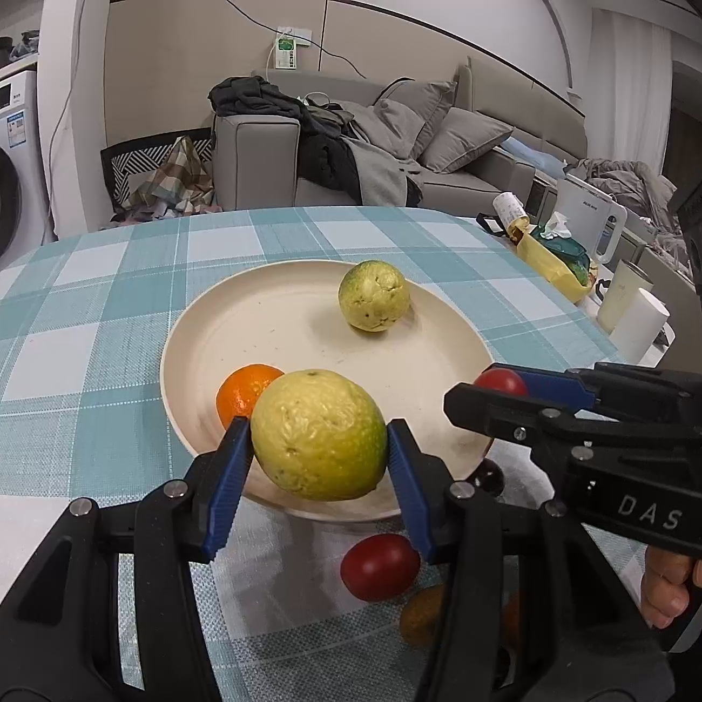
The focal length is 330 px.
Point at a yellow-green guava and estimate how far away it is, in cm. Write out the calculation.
Location: (375, 294)
Edge pixels: (345, 318), (401, 273)
Apparent size = √((401 − 345)² + (318 − 273)²) = 72 px
Physical size ≈ 5.5 cm
Depth = focal length × physical size / apparent size = 330 × 5.5 / 72 = 25.2 cm
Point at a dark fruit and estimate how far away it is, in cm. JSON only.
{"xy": [487, 476], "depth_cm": 15.4}
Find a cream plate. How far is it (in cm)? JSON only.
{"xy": [436, 345], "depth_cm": 26.1}
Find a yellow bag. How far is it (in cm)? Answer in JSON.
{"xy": [551, 261], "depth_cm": 53.6}
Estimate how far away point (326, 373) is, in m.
0.13
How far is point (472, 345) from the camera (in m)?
0.23
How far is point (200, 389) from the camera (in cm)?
20.1
